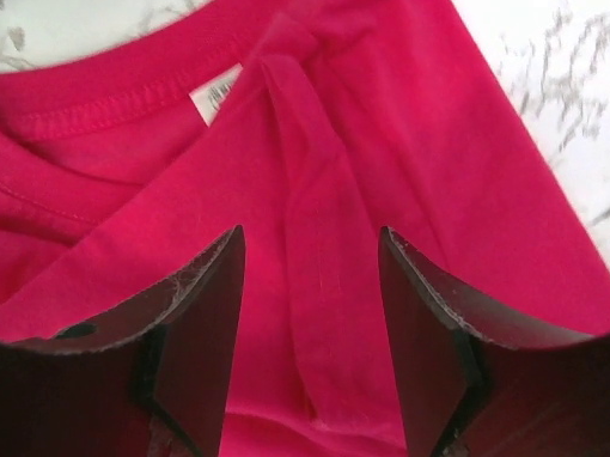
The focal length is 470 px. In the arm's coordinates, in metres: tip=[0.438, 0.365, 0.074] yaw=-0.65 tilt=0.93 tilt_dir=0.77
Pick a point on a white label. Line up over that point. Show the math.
White label: pixel (211, 95)
Spot straight below the gripper: (290, 236)
Offset right in the image ≈ -0.031 m
Offset up in the image ≈ 0.058 m
Image right, in the arm's axes = (cos(yaw), sin(yaw)) = (cos(-0.65), sin(-0.65)) = (0.796, -0.605)
Image up, in the arm's axes = (-sin(yaw), cos(yaw)) = (0.605, 0.796)
Move = offset right * image right + offset up * image up = -0.031 * (0.796, -0.605) + 0.058 * (0.605, 0.796) = (0.010, 0.065) m
New position = tip + move = (0.438, 0.365) + (0.010, 0.065) = (0.448, 0.430) m
Length of the move = sqrt(0.010^2 + 0.065^2) = 0.066 m
Lined up before moving (within 0.02 m)? 0.066 >= 0.02, so no
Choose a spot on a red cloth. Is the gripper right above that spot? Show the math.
Red cloth: pixel (85, 180)
Spot straight below the gripper: (290, 236)
Offset right in the image ≈ -0.080 m
Offset up in the image ≈ 0.023 m
Image right, in the arm's axes = (cos(yaw), sin(yaw)) = (cos(-0.65), sin(-0.65)) = (0.796, -0.605)
Image up, in the arm's axes = (-sin(yaw), cos(yaw)) = (0.605, 0.796)
Move = offset right * image right + offset up * image up = -0.080 * (0.796, -0.605) + 0.023 * (0.605, 0.796) = (-0.050, 0.067) m
New position = tip + move = (0.438, 0.365) + (-0.050, 0.067) = (0.388, 0.432) m
Length of the move = sqrt((-0.050)^2 + 0.067^2) = 0.084 m
Lined up (within 0.02 m)? 0.084 >= 0.02, so no
